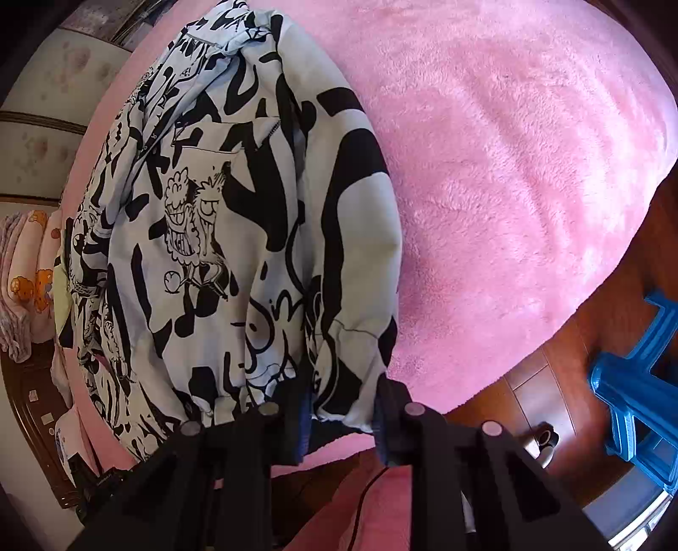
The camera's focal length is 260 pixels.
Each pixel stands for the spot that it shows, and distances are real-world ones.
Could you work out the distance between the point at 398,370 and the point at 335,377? approximately 0.049 metres
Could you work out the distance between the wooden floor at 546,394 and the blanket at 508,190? approximately 0.686 metres
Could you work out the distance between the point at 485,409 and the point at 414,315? approximately 0.609 metres
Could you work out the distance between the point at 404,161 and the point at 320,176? approximately 0.039 metres
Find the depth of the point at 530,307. approximately 0.106 metres
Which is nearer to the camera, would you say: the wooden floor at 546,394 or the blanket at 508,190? the blanket
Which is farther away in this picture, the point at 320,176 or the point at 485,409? the point at 485,409
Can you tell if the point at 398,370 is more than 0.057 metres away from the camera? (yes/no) yes
